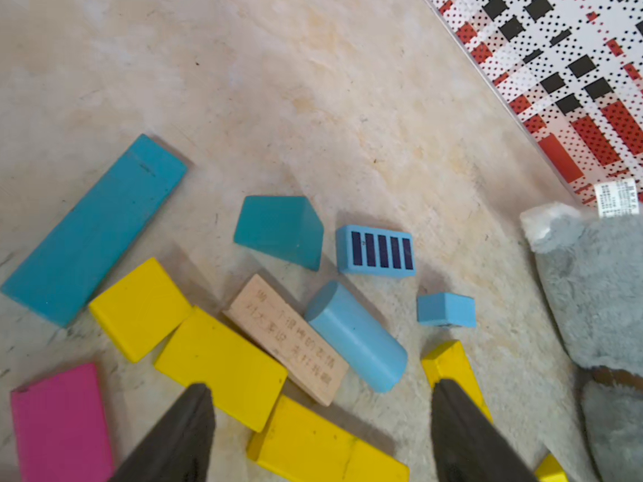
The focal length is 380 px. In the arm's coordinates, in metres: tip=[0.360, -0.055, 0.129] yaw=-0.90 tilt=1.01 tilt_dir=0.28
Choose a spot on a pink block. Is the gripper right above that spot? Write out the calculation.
Pink block: pixel (59, 435)
Spot straight below the gripper: (198, 387)
Gap right in the picture: about -0.055 m
Gap up in the picture: about -0.014 m
Picture right, in the arm's axes = (cos(yaw), sin(yaw)) = (cos(-0.90), sin(-0.90)) = (0.622, -0.783)
Picture up, in the arm's axes = (-sin(yaw), cos(yaw)) = (0.783, 0.622)
Move = gap right * picture right + gap up * picture up = -0.055 * (0.622, -0.783) + (-0.014) * (0.783, 0.622) = (-0.045, 0.034) m
Goal = tip + move = (0.360, -0.055) + (-0.045, 0.034) = (0.315, -0.021) m
Distance to move = sqrt((-0.045)^2 + 0.034^2) = 0.056 m
Lined up (within 0.02 m)? 0.056 >= 0.02, so no
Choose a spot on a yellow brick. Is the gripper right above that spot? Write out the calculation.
Yellow brick: pixel (221, 365)
Spot straight below the gripper: (198, 387)
Gap right in the picture: about 0.006 m
Gap up in the picture: about 0.009 m
Picture right, in the arm's axes = (cos(yaw), sin(yaw)) = (cos(-0.90), sin(-0.90)) = (0.622, -0.783)
Picture up, in the arm's axes = (-sin(yaw), cos(yaw)) = (0.783, 0.622)
Move = gap right * picture right + gap up * picture up = 0.006 * (0.622, -0.783) + 0.009 * (0.783, 0.622) = (0.011, 0.001) m
Goal = tip + move = (0.360, -0.055) + (0.011, 0.001) = (0.371, -0.054) m
Distance to move = sqrt(0.011^2 + 0.001^2) = 0.011 m
Lined up (within 0.02 m)? 0.011 < 0.02, so yes
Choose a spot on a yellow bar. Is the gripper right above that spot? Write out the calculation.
Yellow bar: pixel (327, 460)
Spot straight below the gripper: (198, 387)
Gap right in the picture: about 0.066 m
Gap up in the picture: about -0.032 m
Picture right, in the arm's axes = (cos(yaw), sin(yaw)) = (cos(-0.90), sin(-0.90)) = (0.622, -0.783)
Picture up, in the arm's axes = (-sin(yaw), cos(yaw)) = (0.783, 0.622)
Move = gap right * picture right + gap up * picture up = 0.066 * (0.622, -0.783) + (-0.032) * (0.783, 0.622) = (0.016, -0.072) m
Goal = tip + move = (0.360, -0.055) + (0.016, -0.072) = (0.376, -0.127) m
Distance to move = sqrt(0.016^2 + (-0.072)^2) = 0.074 m
Lined up (within 0.02 m)? 0.074 >= 0.02, so no
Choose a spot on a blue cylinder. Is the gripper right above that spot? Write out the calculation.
Blue cylinder: pixel (355, 335)
Spot straight below the gripper: (198, 387)
Gap right in the picture: about 0.076 m
Gap up in the picture: about 0.024 m
Picture right, in the arm's axes = (cos(yaw), sin(yaw)) = (cos(-0.90), sin(-0.90)) = (0.622, -0.783)
Picture up, in the arm's axes = (-sin(yaw), cos(yaw)) = (0.783, 0.622)
Move = gap right * picture right + gap up * picture up = 0.076 * (0.622, -0.783) + 0.024 * (0.783, 0.622) = (0.066, -0.045) m
Goal = tip + move = (0.360, -0.055) + (0.066, -0.045) = (0.426, -0.100) m
Distance to move = sqrt(0.066^2 + (-0.045)^2) = 0.080 m
Lined up (within 0.02 m)? 0.080 >= 0.02, so no
